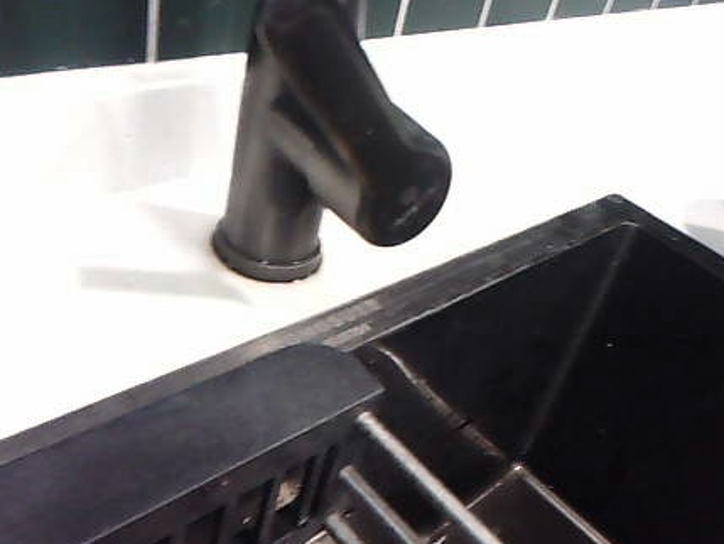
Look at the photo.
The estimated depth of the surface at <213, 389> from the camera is 26.5 cm.
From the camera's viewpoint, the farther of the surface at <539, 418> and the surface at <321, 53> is the surface at <539, 418>.
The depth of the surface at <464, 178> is 45.2 cm.
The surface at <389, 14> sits 42.7 cm from the camera.
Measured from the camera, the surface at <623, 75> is 62.8 cm away.
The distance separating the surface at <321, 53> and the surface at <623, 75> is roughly 48.7 cm.
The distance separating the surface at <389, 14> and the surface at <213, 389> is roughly 25.1 cm.
